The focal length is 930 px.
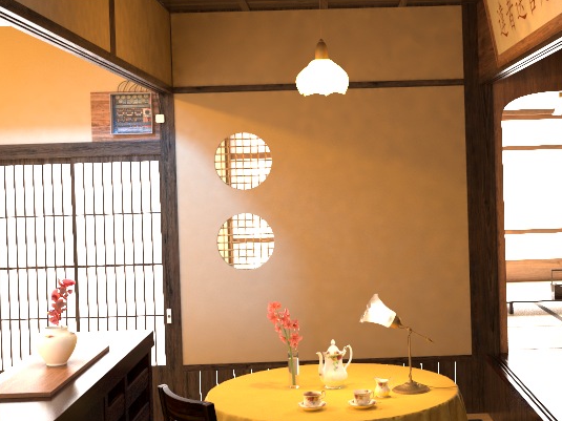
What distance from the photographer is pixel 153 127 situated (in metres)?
6.91

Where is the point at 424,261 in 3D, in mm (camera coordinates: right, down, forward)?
(1068, 382, 6860)

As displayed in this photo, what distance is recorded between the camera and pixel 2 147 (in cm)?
697

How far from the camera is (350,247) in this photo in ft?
22.6

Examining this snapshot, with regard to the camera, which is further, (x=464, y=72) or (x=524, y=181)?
(x=524, y=181)

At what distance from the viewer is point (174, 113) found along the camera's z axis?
6.90 meters

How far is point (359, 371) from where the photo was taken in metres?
5.30

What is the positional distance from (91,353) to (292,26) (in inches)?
125

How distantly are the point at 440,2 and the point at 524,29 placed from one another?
179 cm

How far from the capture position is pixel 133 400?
4.87 meters

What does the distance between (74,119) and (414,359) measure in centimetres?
307

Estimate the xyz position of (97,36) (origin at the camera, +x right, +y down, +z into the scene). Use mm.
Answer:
(-907, -865, 4671)

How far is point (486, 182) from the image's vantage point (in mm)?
6805

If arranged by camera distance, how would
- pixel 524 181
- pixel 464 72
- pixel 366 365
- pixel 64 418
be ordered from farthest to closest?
1. pixel 524 181
2. pixel 464 72
3. pixel 366 365
4. pixel 64 418

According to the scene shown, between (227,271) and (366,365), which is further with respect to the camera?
(227,271)

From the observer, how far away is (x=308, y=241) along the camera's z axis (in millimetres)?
6895

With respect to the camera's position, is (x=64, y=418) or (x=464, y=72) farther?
(x=464, y=72)

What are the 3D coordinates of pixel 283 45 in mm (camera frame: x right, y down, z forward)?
(17, -1215, 6846)

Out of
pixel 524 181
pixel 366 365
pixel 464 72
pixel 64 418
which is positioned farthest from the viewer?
pixel 524 181

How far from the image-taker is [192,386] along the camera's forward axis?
6975 mm

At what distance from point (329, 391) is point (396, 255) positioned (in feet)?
7.17

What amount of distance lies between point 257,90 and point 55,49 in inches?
59.5

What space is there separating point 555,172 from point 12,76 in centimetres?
1047
